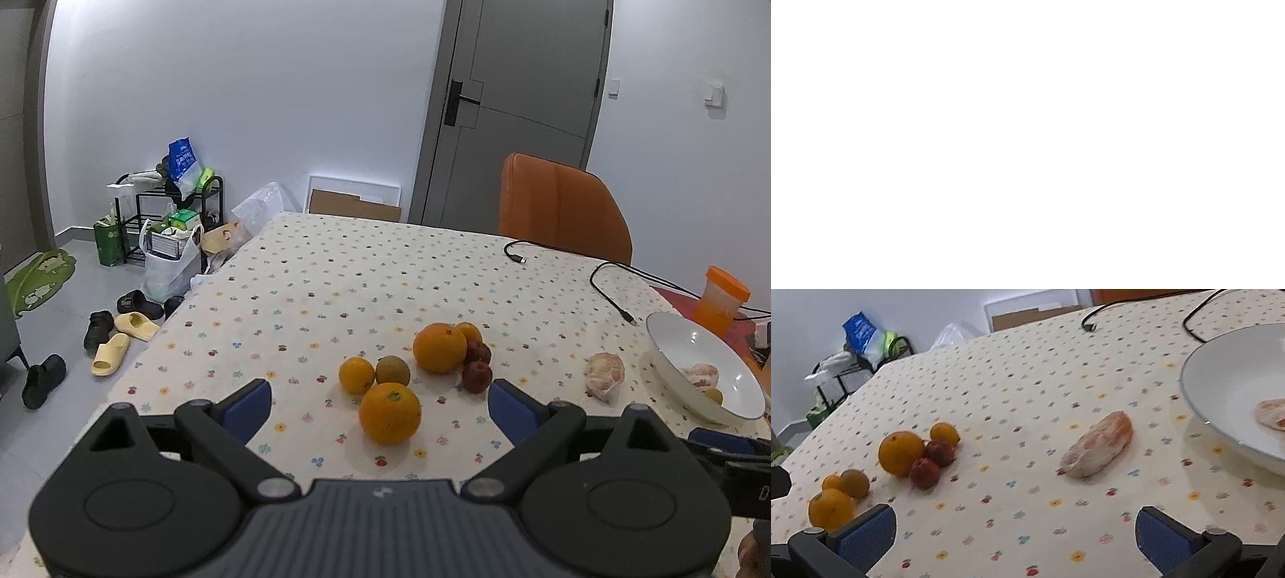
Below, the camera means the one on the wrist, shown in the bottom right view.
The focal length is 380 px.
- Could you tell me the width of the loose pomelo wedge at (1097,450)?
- Somewhere near 2.7 cm.
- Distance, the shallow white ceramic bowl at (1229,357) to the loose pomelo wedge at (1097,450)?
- Straight line: 14.8 cm.
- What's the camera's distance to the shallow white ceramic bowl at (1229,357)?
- I'd say 27.7 cm.
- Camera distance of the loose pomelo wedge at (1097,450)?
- Close to 24.6 cm.
